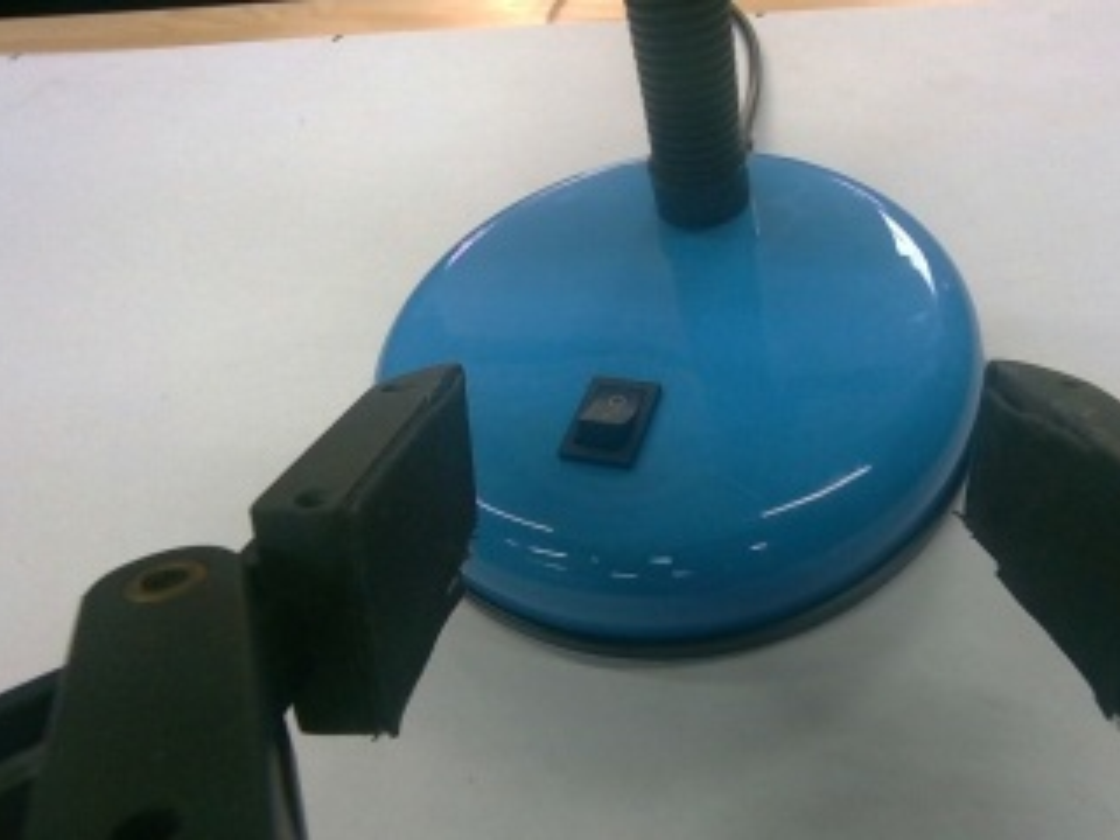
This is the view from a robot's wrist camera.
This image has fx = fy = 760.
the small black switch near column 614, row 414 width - 1.3cm.
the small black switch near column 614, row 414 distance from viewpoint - 15.0cm.
